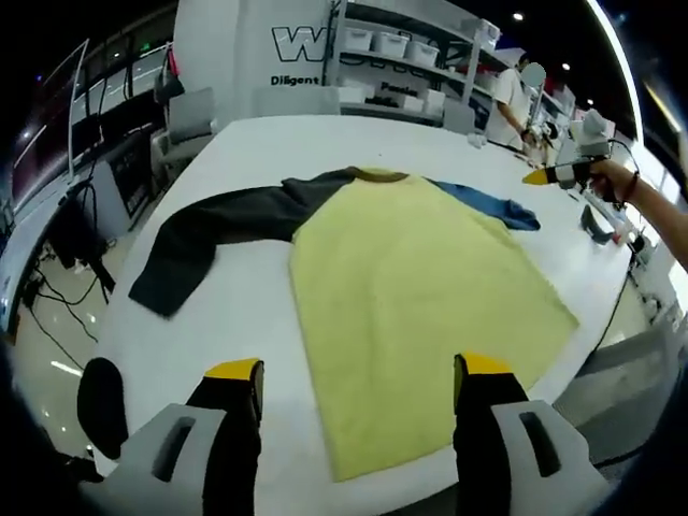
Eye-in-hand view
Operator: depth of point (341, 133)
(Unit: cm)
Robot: 65.1
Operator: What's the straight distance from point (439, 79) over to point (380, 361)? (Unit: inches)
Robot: 132.3
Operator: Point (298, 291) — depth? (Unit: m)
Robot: 0.217
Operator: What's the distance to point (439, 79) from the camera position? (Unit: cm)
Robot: 214.7
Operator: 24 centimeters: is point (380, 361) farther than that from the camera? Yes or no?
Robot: No.
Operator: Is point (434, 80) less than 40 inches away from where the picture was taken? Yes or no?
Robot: No.
